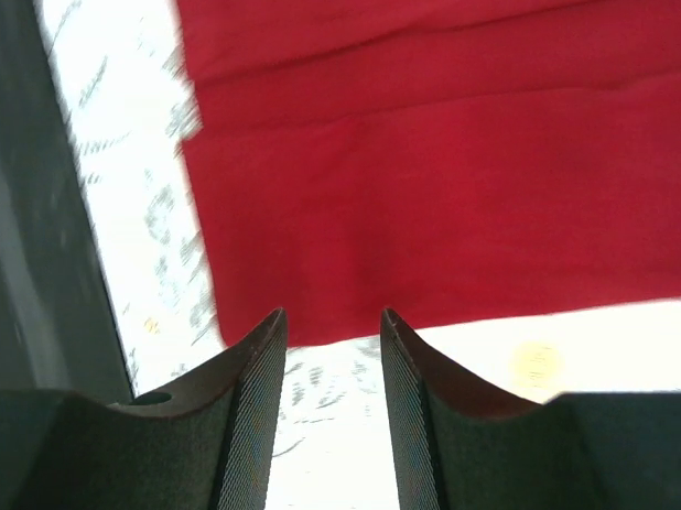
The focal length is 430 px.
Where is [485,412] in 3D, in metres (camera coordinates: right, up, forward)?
(0.022, -0.024, 0.065)

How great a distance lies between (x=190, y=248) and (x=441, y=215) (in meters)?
0.136

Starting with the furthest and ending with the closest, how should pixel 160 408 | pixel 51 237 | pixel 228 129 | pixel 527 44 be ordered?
pixel 51 237 → pixel 228 129 → pixel 527 44 → pixel 160 408

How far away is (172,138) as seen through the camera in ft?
0.754

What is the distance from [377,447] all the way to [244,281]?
0.123 m

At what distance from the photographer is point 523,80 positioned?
20.2cm

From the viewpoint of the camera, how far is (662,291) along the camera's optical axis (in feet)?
0.691

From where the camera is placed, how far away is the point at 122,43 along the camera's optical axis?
0.735 feet

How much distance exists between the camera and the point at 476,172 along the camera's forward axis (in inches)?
8.30

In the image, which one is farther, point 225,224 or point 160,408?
point 225,224

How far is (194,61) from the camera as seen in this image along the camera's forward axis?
0.726 feet

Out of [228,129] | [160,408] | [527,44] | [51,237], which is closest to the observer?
[160,408]

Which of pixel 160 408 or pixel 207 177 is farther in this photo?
pixel 207 177

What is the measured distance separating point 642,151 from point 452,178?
0.280ft

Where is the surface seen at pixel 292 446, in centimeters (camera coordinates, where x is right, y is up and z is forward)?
(-2.9, -11.4, 25.4)

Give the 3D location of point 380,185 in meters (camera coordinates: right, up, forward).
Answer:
(0.020, 0.035, 0.218)

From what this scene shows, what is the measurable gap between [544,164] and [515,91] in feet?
0.121

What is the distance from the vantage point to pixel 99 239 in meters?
0.244

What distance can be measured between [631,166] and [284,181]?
0.165 meters

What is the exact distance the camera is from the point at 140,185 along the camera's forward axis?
0.236 meters

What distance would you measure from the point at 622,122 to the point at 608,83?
1.9 cm

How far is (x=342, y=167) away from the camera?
0.218 metres
